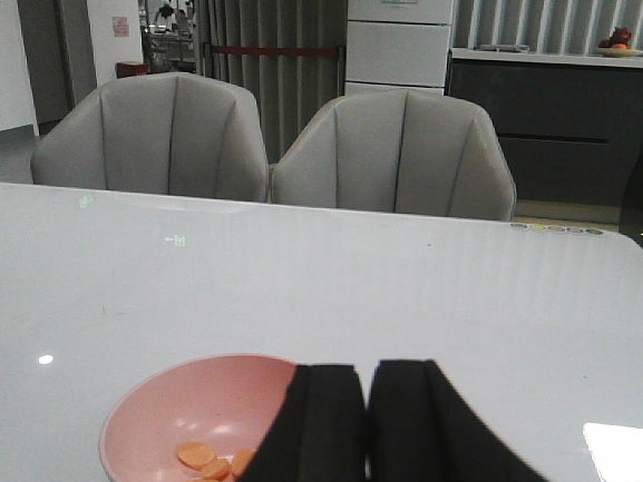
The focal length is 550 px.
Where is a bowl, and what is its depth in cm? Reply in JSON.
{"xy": [221, 401], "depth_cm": 37.7}
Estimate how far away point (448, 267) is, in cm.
68.9
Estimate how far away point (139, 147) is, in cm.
119.1
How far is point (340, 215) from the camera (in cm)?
86.2
